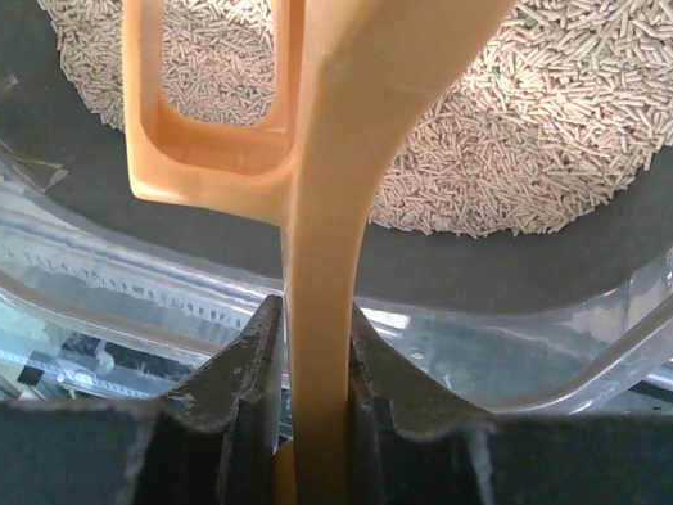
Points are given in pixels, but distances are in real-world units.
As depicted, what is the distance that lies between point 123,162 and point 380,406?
19.8 cm

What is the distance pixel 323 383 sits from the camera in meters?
0.081

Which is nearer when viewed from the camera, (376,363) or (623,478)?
(623,478)

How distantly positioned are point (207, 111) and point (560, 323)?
0.572 feet

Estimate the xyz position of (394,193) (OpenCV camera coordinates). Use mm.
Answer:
(25, -26, 222)

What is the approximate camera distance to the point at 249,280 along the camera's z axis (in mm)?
224

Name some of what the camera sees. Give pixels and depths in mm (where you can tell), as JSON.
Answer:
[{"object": "litter", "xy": [519, 131], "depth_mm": 187}, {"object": "handle", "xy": [332, 195]}]

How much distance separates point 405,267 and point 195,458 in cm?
18.9

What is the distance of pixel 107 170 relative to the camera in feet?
0.743

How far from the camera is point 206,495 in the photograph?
51 millimetres

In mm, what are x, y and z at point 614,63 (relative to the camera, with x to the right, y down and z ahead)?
(82, -56, 149)

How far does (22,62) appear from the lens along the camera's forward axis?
18.8cm

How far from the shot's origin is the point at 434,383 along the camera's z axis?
91mm

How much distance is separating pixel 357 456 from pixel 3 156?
183 millimetres

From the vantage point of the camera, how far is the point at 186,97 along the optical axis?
0.222 m

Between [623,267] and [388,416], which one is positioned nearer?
[388,416]

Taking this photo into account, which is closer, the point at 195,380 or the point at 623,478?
the point at 623,478

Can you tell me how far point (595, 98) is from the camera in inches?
6.30
